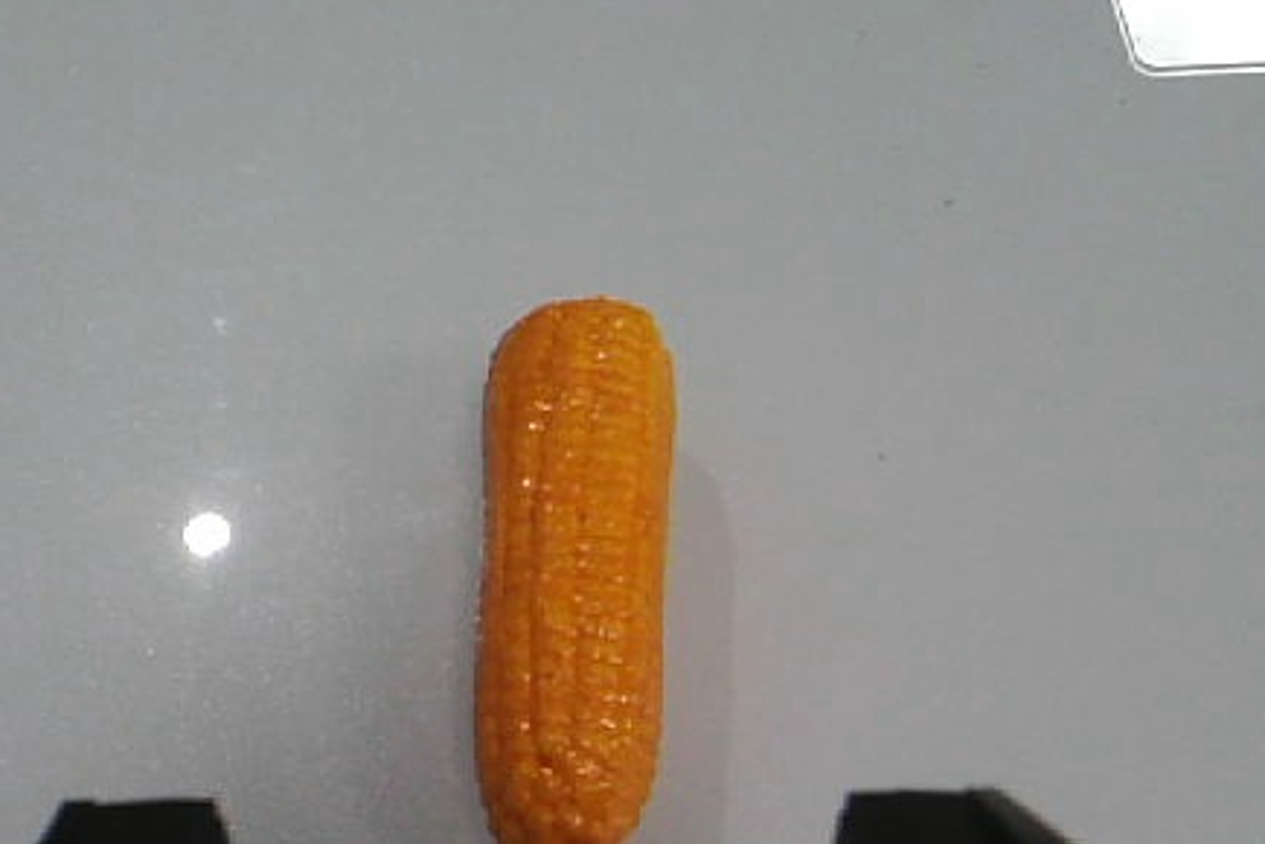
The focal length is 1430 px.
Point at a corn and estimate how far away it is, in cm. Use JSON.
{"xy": [580, 382], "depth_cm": 31.2}
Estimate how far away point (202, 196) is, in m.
0.406
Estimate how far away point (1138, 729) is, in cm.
31.1
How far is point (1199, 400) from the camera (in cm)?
35.1
